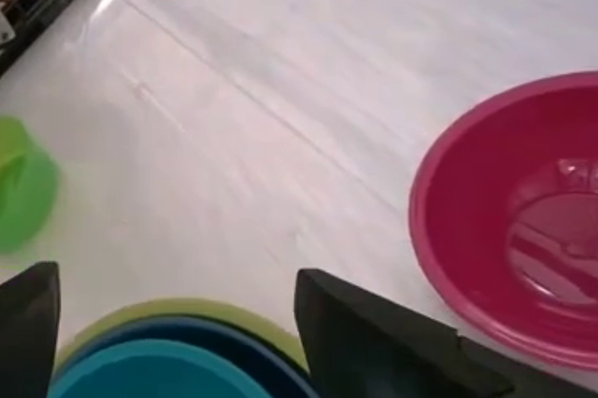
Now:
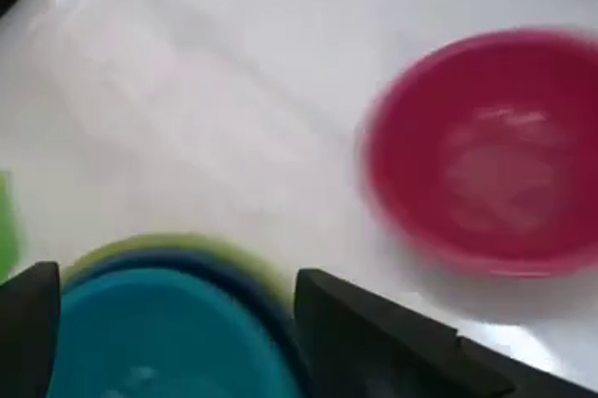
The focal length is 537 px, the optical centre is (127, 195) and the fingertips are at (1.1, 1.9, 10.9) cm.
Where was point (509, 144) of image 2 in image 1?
[584, 204]
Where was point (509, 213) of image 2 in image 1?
[574, 287]
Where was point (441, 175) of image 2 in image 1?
[503, 235]
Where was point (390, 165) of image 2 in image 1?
[441, 221]
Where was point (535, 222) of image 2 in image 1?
out of view
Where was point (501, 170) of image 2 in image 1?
[569, 235]
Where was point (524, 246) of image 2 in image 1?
[587, 329]
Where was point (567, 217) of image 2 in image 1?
out of view
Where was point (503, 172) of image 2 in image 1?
[571, 237]
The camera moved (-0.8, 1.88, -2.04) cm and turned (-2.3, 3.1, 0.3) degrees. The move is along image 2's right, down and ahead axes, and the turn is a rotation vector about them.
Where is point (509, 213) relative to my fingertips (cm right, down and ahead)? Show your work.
Same point in image 1: (574, 287)
Lens distortion: small
With the camera's turn undone = (574, 287) rotated by (2.3, -3.1, -0.3) degrees = (525, 259)
Shift in y = 259 - 213 = 46 px
Pixels from centre = 259 - 195 = 64 px
Depth = (focal length * move down - pixels from centre * move ahead) / shift = (537 * 1.88 - 64 * (-2.04)) / 46 = (1009.56 - (-130.56)) / 46 = 1140.12 / 46 = 24.8 cm
Right of the camera: about 17.9 cm
Down from the camera: about 0.9 cm
Offset = (right, down, depth) - fingertips = (17.9, 0.9, 24.8) - (1.1, 1.9, 10.9) = (16.8, -1.0, 13.9) cm
Is that point where the fingertips would close? no
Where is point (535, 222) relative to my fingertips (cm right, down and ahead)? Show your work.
Same point in image 1: out of view, so can't triangulate
Estimated depth: about 24.1 cm
Right of the camera: about 18.6 cm
Down from the camera: about 1.2 cm
Offset = (right, down, depth) - fingertips = (18.6, 1.2, 24.1) - (1.1, 1.9, 10.9) = (17.5, -0.7, 13.2) cm
Is that point where the fingertips would close? no
